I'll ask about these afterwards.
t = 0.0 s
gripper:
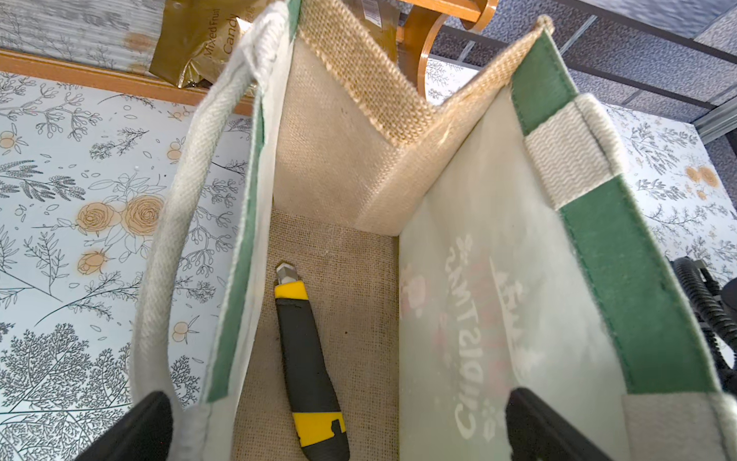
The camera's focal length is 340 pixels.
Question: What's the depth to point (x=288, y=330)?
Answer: 11.6 inches

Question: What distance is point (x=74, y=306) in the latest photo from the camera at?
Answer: 10.2 inches

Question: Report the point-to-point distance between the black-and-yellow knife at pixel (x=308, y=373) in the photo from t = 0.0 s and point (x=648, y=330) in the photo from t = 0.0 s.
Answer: 8.8 inches

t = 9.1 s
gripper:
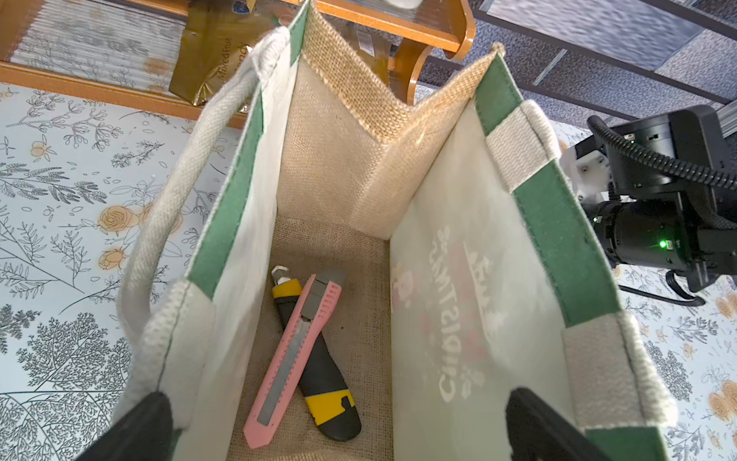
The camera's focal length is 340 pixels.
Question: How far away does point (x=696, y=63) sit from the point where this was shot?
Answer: 25.2 inches

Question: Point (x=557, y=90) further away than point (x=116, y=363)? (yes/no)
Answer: yes

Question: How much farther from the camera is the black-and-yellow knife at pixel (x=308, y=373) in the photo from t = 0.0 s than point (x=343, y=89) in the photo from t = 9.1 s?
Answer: 3.4 inches

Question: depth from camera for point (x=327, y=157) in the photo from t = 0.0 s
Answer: 8.5 inches

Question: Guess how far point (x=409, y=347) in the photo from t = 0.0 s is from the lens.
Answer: 12.1 inches

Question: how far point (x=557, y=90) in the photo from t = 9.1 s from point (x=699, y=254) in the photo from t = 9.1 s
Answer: 18.3 inches

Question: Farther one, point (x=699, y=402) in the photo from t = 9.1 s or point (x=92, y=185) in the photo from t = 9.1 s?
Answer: point (x=699, y=402) in the photo from t = 9.1 s

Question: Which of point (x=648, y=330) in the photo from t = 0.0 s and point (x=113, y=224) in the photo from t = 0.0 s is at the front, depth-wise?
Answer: point (x=648, y=330) in the photo from t = 0.0 s

